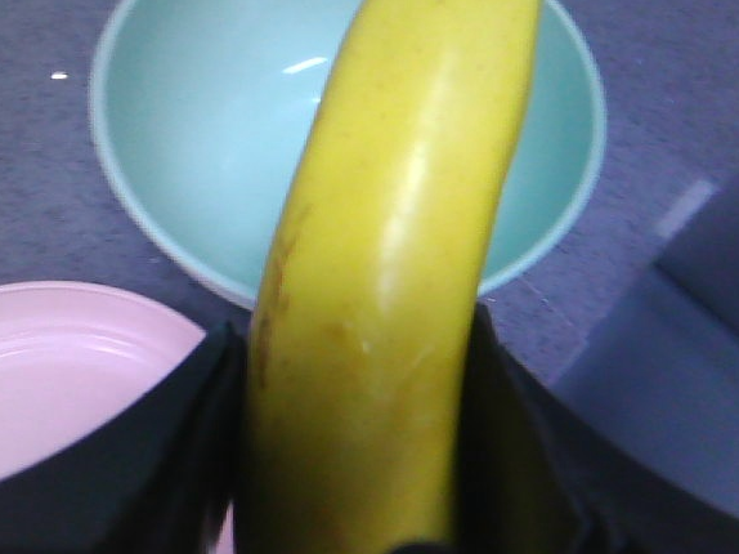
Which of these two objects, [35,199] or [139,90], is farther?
[35,199]

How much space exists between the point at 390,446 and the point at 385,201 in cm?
3.8

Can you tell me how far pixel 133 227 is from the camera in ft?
1.003

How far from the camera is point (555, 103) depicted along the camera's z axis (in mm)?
272

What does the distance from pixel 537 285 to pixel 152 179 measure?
0.197 meters

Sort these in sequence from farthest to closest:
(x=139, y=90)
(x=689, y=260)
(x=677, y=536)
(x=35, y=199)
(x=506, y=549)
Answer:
(x=689, y=260)
(x=35, y=199)
(x=139, y=90)
(x=506, y=549)
(x=677, y=536)

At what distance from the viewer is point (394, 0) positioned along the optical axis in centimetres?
10.5

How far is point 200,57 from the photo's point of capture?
290mm

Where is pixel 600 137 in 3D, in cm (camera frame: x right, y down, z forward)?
(9.0, -5.4, 24.5)

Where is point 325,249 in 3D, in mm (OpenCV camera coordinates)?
(-7, -4, 99)

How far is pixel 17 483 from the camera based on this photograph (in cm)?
7.1

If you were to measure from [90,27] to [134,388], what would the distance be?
0.212m

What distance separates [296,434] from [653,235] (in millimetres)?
308

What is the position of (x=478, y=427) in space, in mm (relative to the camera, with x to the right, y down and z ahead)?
(18, 25, 107)

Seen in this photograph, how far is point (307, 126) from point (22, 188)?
0.466 feet

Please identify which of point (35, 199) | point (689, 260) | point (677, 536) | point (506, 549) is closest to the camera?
point (677, 536)

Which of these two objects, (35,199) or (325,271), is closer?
(325,271)

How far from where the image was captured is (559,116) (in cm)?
26.9

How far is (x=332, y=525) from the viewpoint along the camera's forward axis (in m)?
0.100

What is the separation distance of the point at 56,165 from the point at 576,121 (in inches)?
9.77

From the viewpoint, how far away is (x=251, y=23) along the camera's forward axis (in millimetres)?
302

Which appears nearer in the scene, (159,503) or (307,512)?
(159,503)

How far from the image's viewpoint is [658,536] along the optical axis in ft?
0.221
